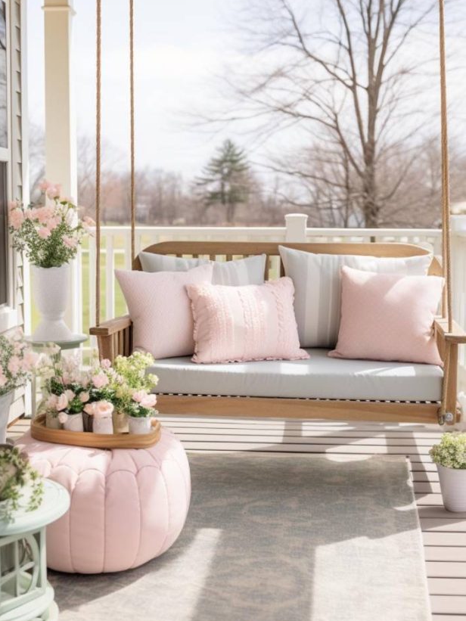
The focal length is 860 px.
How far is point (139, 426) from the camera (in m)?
2.787
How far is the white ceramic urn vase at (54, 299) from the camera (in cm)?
419.5
